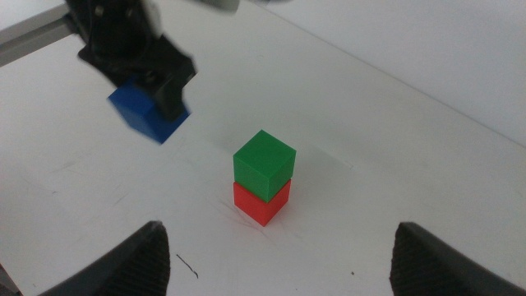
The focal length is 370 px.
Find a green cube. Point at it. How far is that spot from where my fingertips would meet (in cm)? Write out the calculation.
Where the fingertips would meet: pixel (283, 246), depth ~ 11.9 cm
Green cube: pixel (265, 157), depth ~ 40.0 cm
Forward = object depth - fingertip depth = 40.0 - 11.9 = 28.1 cm
Right of the fingertips ~ -0.4 cm
Down from the fingertips ~ -2.1 cm
Distance = sqrt(forward**2 + right**2 + down**2) = sqrt(28.1**2 + (-0.4)**2 + (-2.1)**2) = 28.2 cm
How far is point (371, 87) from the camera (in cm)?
63.4
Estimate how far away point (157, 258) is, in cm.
10.5
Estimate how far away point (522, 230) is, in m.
0.481
